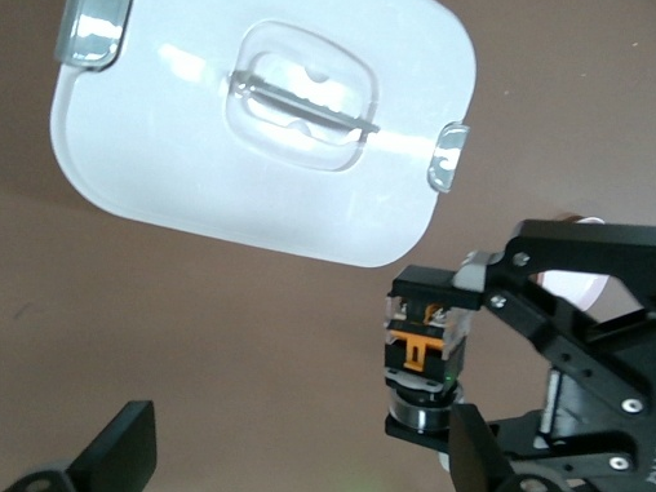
Q1. Nearer to camera: pixel <429, 395>, or pixel <196, 376>?
A1. Pixel <429, 395> sits closer.

Q2. Measure how far the box at pixel <176, 145> and pixel <460, 129> are from each other.
A2. Straight line: 0.251 meters.

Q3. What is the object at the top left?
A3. It is a white plastic container with a lid, seen from above.

Q4. Please verify whether the lens is less than 0.53 meters from the box at pixel <176, 145>. True or false?
A4. True

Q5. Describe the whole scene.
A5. A plain brown surface holds a white lidded container with grey clips near the top. A black mechanical arm with an orange part reaches in from the right, partly covering a whitish rounded object. A dark gripper finger shows at the lower left.

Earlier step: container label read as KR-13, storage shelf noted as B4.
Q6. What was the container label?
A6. KR-13

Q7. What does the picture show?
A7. It shows a white lidded container on a brown surface with black robot parts around the lower and right edges.

